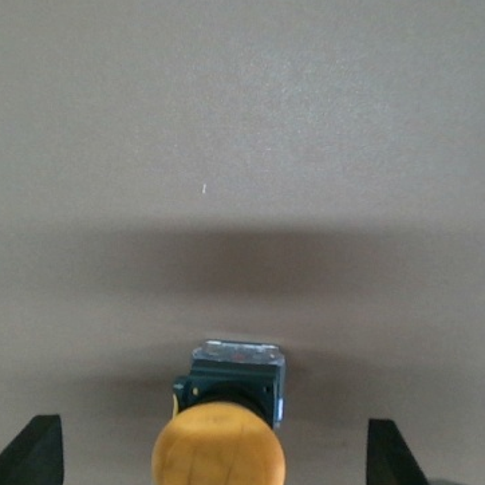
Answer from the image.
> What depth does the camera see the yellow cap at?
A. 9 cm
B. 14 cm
B
